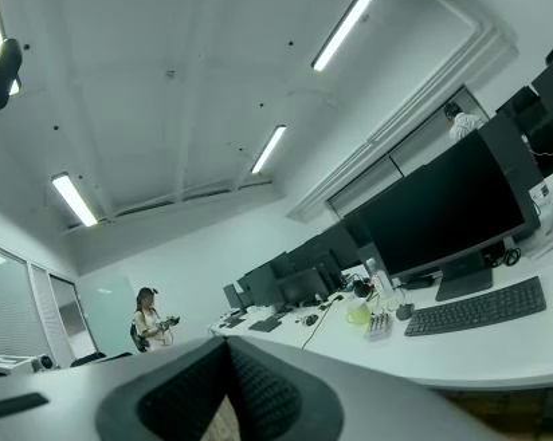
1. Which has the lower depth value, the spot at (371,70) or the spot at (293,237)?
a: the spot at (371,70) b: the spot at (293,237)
a
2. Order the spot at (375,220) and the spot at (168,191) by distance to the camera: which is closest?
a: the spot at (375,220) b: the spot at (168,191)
a
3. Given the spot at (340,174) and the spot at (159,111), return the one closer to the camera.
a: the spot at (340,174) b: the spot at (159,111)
b
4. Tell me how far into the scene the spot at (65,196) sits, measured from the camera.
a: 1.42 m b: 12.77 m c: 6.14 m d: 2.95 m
a
